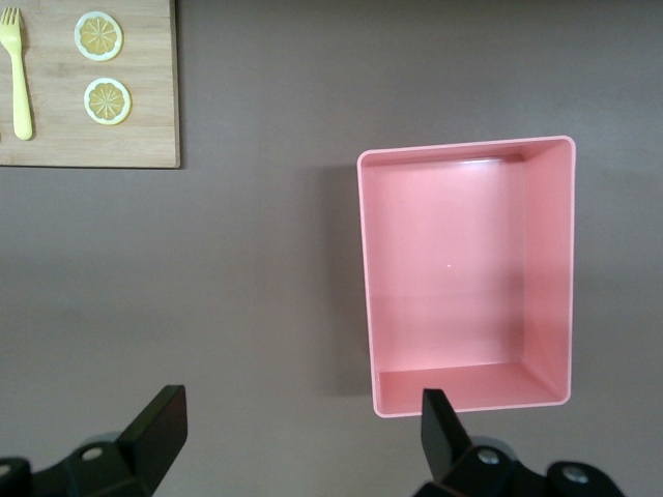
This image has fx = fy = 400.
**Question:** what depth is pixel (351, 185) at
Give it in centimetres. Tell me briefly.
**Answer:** In this image, the depth of pixel (351, 185) is roughly 54.5 centimetres.

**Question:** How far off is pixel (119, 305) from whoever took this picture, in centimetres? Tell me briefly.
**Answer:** The z-distance from the camera to pixel (119, 305) is 57.3 centimetres.

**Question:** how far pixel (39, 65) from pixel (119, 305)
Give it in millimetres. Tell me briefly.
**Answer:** The real-world distance between pixel (39, 65) and pixel (119, 305) is approximately 330 millimetres.

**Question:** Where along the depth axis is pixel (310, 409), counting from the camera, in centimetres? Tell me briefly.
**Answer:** Pixel (310, 409) is at a depth of 59.8 centimetres.

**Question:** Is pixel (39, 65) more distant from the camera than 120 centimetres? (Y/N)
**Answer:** N.

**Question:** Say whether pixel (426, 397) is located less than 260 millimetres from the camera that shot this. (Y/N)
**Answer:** Y.

